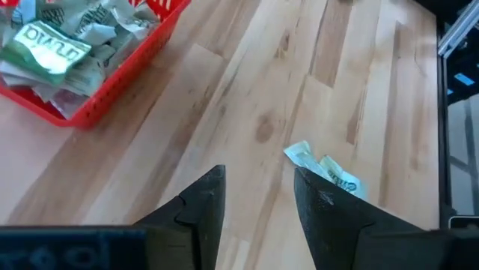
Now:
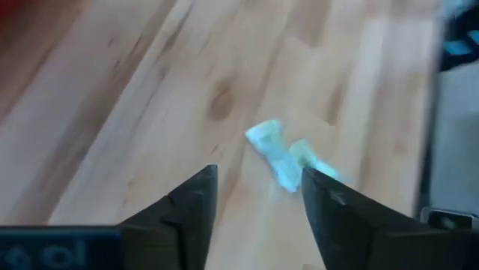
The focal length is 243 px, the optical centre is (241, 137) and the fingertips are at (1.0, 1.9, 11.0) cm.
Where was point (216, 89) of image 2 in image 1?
[259, 121]
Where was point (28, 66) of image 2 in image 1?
[144, 109]
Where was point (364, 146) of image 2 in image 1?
[383, 161]
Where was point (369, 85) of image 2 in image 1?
[382, 114]
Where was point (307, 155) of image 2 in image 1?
[334, 168]
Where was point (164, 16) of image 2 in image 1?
[221, 73]
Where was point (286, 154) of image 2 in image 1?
[317, 167]
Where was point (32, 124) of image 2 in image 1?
[146, 146]
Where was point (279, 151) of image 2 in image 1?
[312, 165]
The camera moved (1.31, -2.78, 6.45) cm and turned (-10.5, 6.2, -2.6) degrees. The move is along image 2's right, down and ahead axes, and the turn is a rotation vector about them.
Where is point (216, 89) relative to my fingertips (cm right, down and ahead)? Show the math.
In image 1: (259, 121)
Lens distortion: small
Corrected for the turn = (259, 121) rotated by (10.5, -6.2, 2.6) degrees = (235, 76)
Disparity in x = 235 − 216 = 19 px
Pixels from centre = 235 − 241 = -6 px
Depth = (focal length × move right − pixels from centre × move ahead) / disparity = (243 × 1.31 − (-6) × 6.45) / 19 = (318.33 − (-38.7)) / 19 = 357.03 / 19 = 18.8 cm
Right of the camera = (x − centre x) × depth / focal length = (216 − 241) × 18.8 / 243 = -1.9 cm
Down from the camera = (y − centre y) × depth / focal length = (89 − 137) × 18.8 / 243 = -3.7 cm
From the fingertips = (right, down, depth) − fingertips = (-1.9, -3.7, 18.8) − (1.0, 1.9, 11.0) = (-2.9, -5.6, 7.8) cm
Between the fingers? no
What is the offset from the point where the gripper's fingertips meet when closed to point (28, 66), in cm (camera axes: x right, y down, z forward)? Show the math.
In image 1: (144, 109)
Lens distortion: small
Corrected for the turn = (144, 109) rotated by (10.5, -6.2, 2.6) degrees = (110, 54)
Disparity in x = 110 − 28 = 82 px
Pixels from centre = 110 − 241 = -131 px
Depth = (focal length × move right − pixels from centre × move ahead) / disparity = (243 × 1.31 − (-131) × 6.45) / 82 = (318.33 − (-844.95)) / 82 = 1163.28 / 82 = 14.2 cm
Right of the camera ≈ -12.6 cm
Down from the camera ≈ -4.2 cm
From the fingertips = (right, down, depth) − fingertips = (-12.6, -4.2, 14.2) − (1.0, 1.9, 11.0) = (-13.6, -6.1, 3.2) cm
Between the fingers? no
